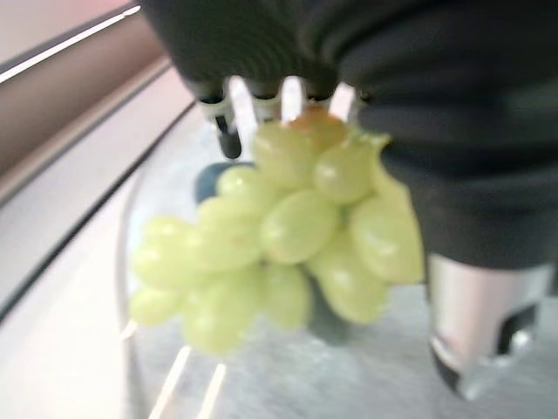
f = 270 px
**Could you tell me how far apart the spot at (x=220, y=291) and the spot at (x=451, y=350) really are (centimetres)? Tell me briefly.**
They're about 8.8 cm apart.

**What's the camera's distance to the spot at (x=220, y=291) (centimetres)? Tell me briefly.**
12.1 cm or so.

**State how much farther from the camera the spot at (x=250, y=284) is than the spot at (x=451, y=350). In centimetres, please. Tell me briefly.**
Close to 6.2 cm.

